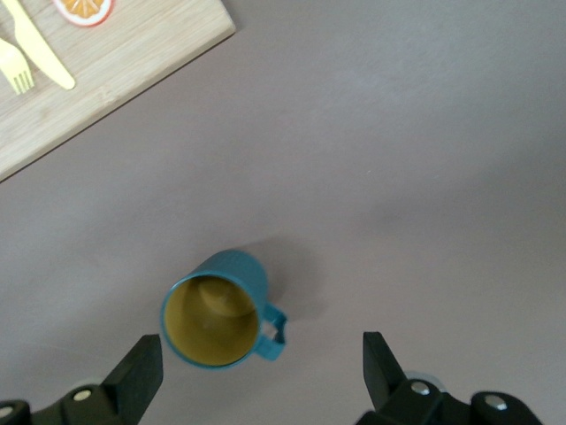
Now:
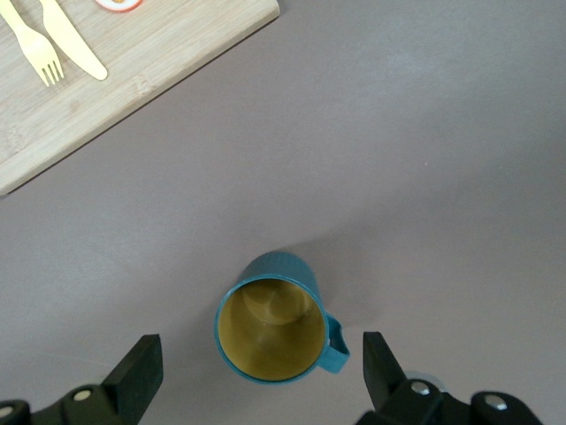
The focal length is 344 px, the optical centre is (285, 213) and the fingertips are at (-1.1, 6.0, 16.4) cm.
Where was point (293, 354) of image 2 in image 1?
[233, 343]
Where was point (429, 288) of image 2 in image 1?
[372, 285]
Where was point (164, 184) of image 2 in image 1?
[129, 186]
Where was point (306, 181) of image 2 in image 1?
[259, 186]
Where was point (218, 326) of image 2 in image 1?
[165, 315]
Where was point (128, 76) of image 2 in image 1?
[94, 86]
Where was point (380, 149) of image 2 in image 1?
[327, 157]
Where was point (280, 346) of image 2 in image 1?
[223, 335]
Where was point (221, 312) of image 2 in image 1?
[166, 303]
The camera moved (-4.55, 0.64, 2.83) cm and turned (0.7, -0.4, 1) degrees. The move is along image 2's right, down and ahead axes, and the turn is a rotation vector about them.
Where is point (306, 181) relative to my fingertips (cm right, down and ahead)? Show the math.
Same point in image 1: (259, 186)
Lens distortion: small
Without the rotation = (259, 186) rotated by (-0.7, 0.4, -1) degrees = (261, 191)
Parallax in x = 261 - 306 = -45 px
Pixels from centre = 261 - 285 = -24 px
Depth = (focal length × move right - pixels from centre × move ahead) / parallax = (344 × (-4.55) - (-24) × 2.83) / (-45) = (-1565.2 - (-67.92)) / (-45) = -1497.28 / (-45) = 33.3 cm
Right of the camera = (x - centre x) × depth / focal length = (306 - 285) × 33.3 / 344 = 2.0 cm
Down from the camera = (y - centre y) × depth / focal length = (181 - 213) × 33.3 / 344 = -3.1 cm
From the fingertips = (right, down, depth) - fingertips = (2.0, -3.1, 33.3) - (-1.1, 6.0, 16.4) = (3.1, -9.1, 16.9) cm
If I closed now, would that point be between the fingertips? no
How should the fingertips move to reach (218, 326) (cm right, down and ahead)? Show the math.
Same point in image 1: (165, 315)
Lens distortion: small
Without the rotation = (165, 315) rotated by (-0.7, 0.4, -1) degrees = (169, 321)
Parallax in x = 169 - 218 = -49 px
Pixels from centre = 169 - 285 = -116 px
Depth = (focal length × move right - pixels from centre × move ahead) / parallax = (344 × (-4.55) - (-116) × 2.83) / (-49) = (-1565.2 - (-328.28)) / (-49) = -1236.92 / (-49) = 25.2 cm
Right of the camera = (x - centre x) × depth / focal length = (218 - 285) × 25.2 / 344 = -4.9 cm
Down from the camera = (y - centre y) × depth / focal length = (326 - 213) × 25.2 / 344 = 8.3 cm
From the fingertips = (right, down, depth) - fingertips = (-4.9, 8.3, 25.2) - (-1.1, 6.0, 16.4) = (-3.8, 2.3, 8.8) cm
If I closed now, would that point be between the fingertips? no
